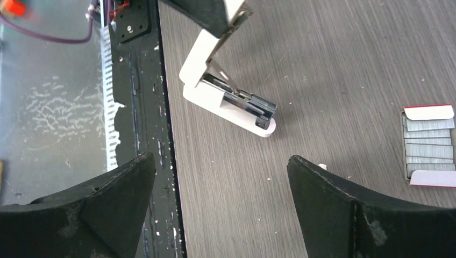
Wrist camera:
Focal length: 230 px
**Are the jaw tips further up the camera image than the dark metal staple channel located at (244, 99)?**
no

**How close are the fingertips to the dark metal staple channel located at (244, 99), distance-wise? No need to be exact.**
10 cm

